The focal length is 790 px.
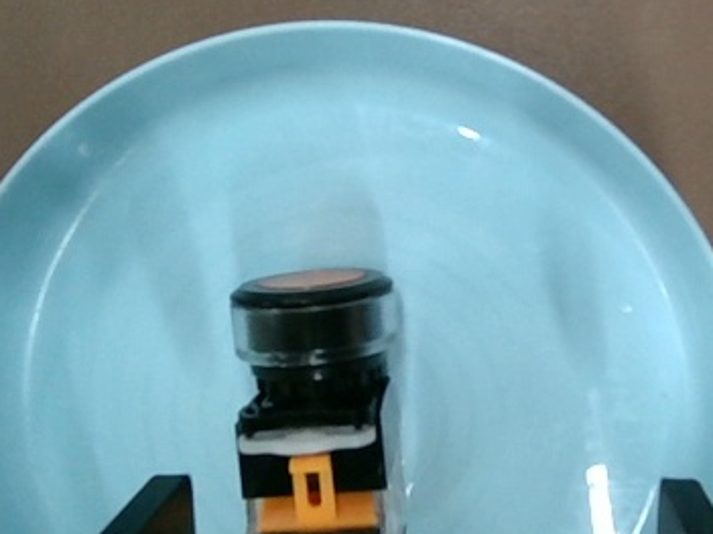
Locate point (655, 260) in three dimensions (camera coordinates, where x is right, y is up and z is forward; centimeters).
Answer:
(6.8, 0.1, 17.2)

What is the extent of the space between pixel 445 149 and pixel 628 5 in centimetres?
5.5

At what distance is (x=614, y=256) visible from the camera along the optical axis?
0.175 m

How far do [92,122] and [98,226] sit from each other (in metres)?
0.027

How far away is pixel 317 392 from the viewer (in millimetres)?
167

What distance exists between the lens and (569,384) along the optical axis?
18.4cm

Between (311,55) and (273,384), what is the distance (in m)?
0.071

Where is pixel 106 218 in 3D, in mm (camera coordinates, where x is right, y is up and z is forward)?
(-57, 12, 193)

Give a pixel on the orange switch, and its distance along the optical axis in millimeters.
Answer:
(315, 437), 163 millimeters

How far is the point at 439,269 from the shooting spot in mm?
186

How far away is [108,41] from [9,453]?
10.1cm

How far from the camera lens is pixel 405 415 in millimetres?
193

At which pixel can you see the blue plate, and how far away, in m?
(66,275), 0.196 m

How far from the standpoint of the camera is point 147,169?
0.188 metres

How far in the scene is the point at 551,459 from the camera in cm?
18.8

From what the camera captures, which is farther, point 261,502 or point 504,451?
point 504,451

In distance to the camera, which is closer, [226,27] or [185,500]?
[185,500]

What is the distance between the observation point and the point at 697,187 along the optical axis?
0.178 m
